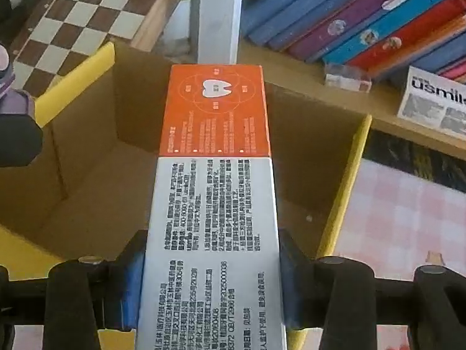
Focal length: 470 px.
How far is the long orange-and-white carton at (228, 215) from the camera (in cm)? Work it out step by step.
Physical size ≈ 3.6 cm
Edge pixels: (149, 219), (277, 214)
Size in pixels = √((277 − 149)² + (219 − 214)²) = 128 px
Depth = focal length × physical size ÷ size in pixels = 470 × 3.6 ÷ 128 = 13.2 cm
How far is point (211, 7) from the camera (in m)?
0.47
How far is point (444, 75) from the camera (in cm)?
47.9
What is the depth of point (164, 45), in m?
0.59
